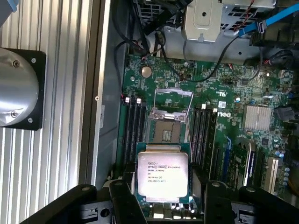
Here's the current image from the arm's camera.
Please report the distance between the lens and the cpu at (162,172).
A: 14.0cm
B: 7.2cm

A

How far into the scene is the open socket at (170,130), counting from the camera?
A: 34.2cm
B: 54.2cm
C: 86.0cm

A

I'm checking: the spot at pixel (16,163) further than 20cm from the camera?
A: No
B: Yes

B

